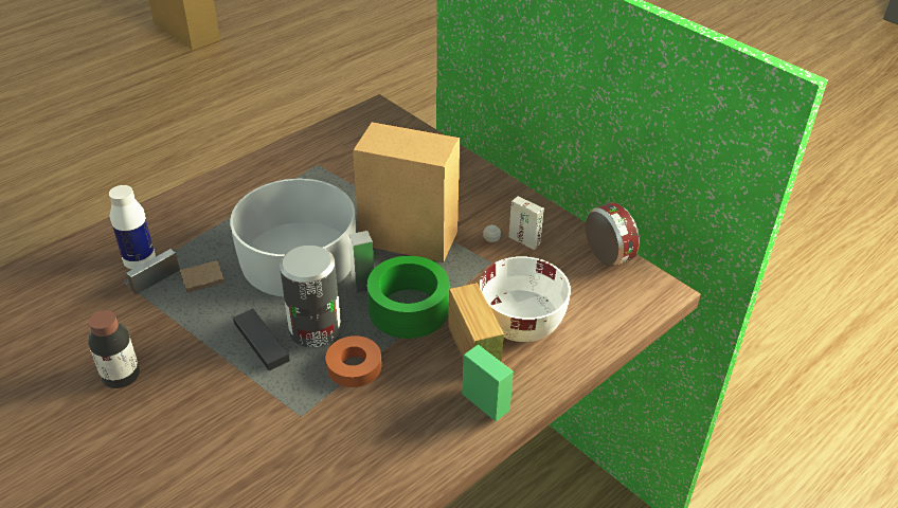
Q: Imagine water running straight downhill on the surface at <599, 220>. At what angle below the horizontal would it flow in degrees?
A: 89
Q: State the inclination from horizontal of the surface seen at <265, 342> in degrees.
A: 0
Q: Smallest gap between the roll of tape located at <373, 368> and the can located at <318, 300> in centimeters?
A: 1.4
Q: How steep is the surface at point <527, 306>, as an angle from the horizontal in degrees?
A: 0
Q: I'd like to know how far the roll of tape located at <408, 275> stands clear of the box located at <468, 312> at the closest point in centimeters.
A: 0.8
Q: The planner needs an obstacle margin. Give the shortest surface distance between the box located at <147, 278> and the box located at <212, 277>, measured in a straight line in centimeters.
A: 0.8
